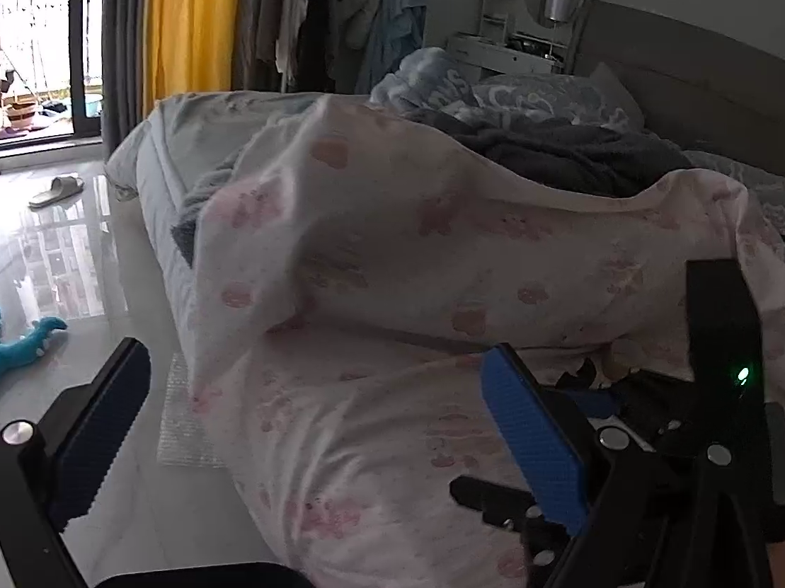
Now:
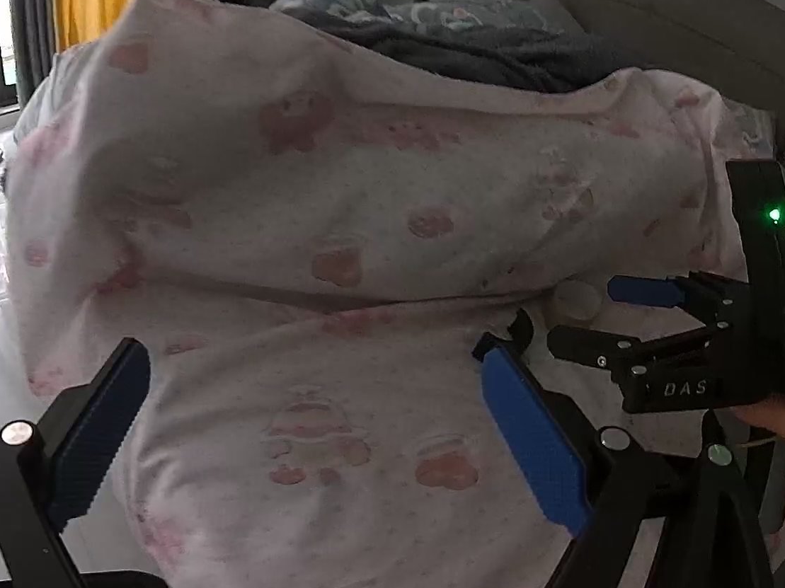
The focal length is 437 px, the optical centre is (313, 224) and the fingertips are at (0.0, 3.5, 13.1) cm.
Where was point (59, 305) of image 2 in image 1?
[247, 339]
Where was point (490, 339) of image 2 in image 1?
[568, 378]
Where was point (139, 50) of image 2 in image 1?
[338, 149]
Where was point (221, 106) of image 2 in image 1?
[396, 198]
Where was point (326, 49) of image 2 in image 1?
[465, 159]
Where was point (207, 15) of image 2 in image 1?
[381, 123]
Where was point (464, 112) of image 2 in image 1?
[557, 210]
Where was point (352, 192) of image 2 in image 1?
[480, 268]
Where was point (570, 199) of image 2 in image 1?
[626, 278]
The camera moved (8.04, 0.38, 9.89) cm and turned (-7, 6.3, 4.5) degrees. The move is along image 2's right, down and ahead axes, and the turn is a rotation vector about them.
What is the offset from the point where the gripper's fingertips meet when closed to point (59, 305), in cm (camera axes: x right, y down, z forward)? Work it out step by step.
Same point in image 1: (247, 339)
Lens distortion: too large to triangulate
Depth by eye ≈ 25.2 cm
Right of the camera ≈ -17.0 cm
Down from the camera ≈ 5.4 cm
From the fingertips = (right, down, depth) - fingertips = (-17.0, 5.4, 25.2) - (0.0, 3.5, 13.1) = (-17.0, 1.9, 12.1) cm
Between the fingers? no
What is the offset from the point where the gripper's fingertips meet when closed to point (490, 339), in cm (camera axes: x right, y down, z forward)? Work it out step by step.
Same point in image 1: (568, 378)
Lens distortion: too large to triangulate
Depth by eye ≈ 24.6 cm
Right of the camera ≈ 10.9 cm
Down from the camera ≈ 7.1 cm
From the fingertips = (right, down, depth) - fingertips = (10.9, 7.1, 24.6) - (0.0, 3.5, 13.1) = (10.9, 3.6, 11.5) cm
Between the fingers? no
